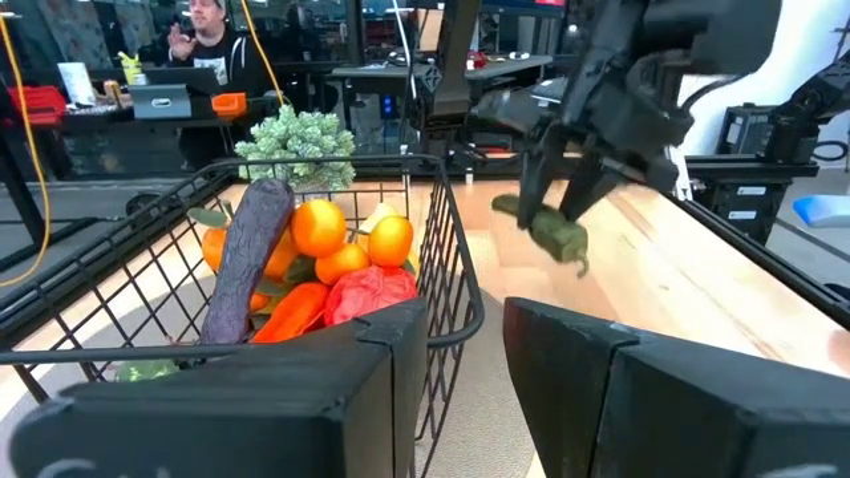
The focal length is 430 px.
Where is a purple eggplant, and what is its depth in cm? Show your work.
Location: (250, 260)
Opposite edges: (222, 255), (263, 270)
Size in the image = sqrt((263 - 222)^2 + (270 - 255)^2) = 44 px
Real size: about 2.8 cm
Depth = focal length * real size / size in the image = 430 * 2.8 / 44 = 27.4 cm
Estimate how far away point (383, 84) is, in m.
1.122
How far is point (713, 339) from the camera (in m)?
0.360
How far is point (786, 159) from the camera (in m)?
0.662
